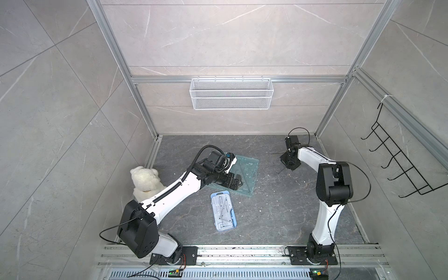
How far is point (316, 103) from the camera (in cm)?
107.8
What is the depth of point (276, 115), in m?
1.143
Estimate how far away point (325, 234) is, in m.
0.618
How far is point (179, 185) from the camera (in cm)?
51.3
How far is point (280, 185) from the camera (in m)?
0.974
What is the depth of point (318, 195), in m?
0.599
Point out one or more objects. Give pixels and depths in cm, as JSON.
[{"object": "white wire mesh basket", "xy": [250, 96], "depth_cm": 90.0}, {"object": "blue geometry set case", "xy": [225, 217], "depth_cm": 84.9}]
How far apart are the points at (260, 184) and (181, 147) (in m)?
0.579
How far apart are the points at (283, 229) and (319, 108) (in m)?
0.779
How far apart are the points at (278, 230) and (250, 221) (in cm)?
13.9
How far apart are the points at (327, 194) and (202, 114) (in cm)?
85.6
